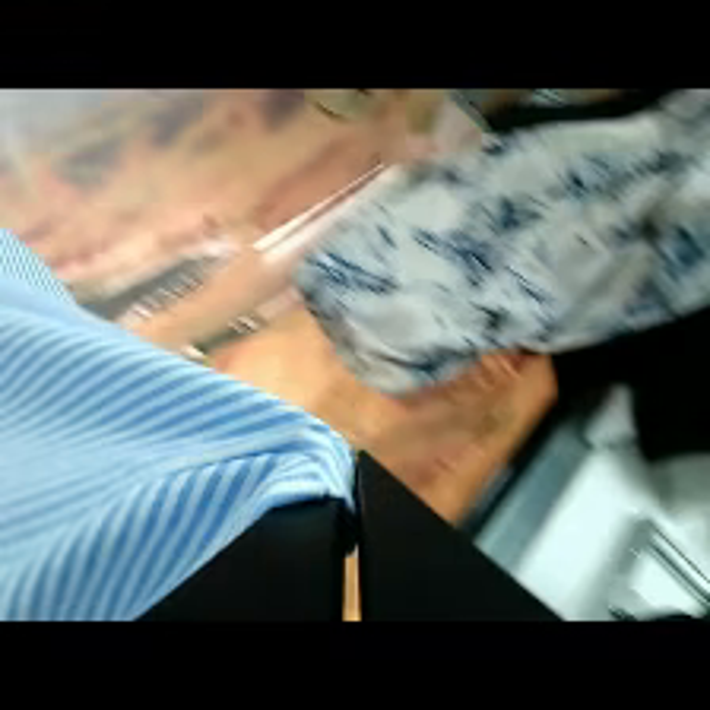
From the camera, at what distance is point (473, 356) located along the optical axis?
76.7 cm

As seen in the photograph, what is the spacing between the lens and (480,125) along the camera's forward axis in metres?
1.007

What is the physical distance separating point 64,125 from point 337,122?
316 millimetres

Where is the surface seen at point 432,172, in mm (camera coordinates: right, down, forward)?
(113, -216, 840)

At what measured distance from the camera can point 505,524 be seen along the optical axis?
0.682 metres

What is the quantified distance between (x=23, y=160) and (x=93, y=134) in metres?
0.074

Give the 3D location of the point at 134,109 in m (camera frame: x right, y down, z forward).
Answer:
(-0.185, -0.246, 0.722)

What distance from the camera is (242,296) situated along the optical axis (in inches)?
26.62

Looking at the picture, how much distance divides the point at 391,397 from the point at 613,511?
260 millimetres

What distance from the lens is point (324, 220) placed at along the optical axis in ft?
2.526

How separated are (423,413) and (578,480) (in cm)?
18.2

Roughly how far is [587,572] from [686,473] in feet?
0.581

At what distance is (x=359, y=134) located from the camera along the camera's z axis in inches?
34.28

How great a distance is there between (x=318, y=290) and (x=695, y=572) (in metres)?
0.473

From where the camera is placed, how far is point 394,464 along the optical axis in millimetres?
659

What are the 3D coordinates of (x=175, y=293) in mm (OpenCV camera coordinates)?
(-130, -63, 644)

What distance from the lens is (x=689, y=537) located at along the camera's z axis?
78.6cm

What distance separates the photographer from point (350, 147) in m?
0.851
